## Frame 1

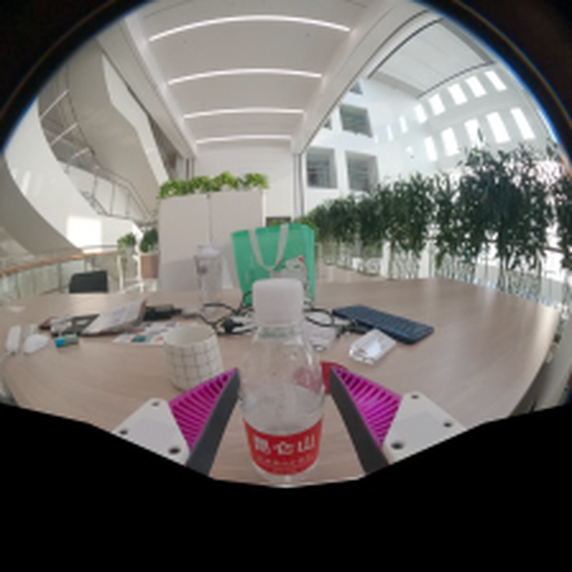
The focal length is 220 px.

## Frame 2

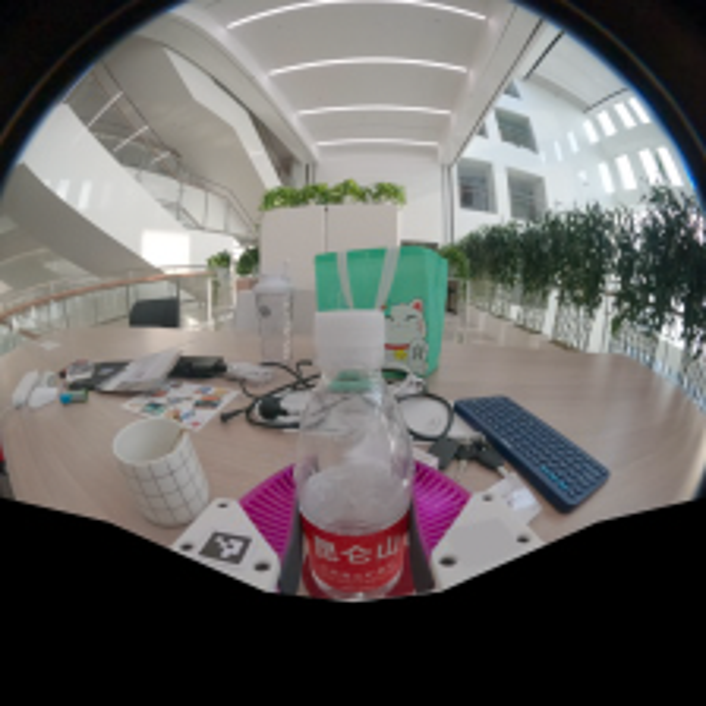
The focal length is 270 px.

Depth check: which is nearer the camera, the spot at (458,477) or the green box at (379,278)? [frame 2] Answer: the spot at (458,477)
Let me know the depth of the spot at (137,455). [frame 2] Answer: 186 millimetres
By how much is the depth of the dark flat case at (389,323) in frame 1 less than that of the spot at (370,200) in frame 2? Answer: 2160 millimetres
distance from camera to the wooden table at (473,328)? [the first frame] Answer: 407 millimetres
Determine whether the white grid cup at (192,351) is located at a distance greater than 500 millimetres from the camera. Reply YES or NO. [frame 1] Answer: NO
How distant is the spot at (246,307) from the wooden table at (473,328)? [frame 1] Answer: 646 millimetres
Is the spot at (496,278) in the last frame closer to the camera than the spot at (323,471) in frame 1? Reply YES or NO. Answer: NO
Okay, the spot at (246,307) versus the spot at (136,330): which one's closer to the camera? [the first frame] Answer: the spot at (136,330)
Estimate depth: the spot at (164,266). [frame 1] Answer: 1042 millimetres
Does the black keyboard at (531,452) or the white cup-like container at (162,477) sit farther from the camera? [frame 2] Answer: the black keyboard
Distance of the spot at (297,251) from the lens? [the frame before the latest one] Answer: 676 millimetres
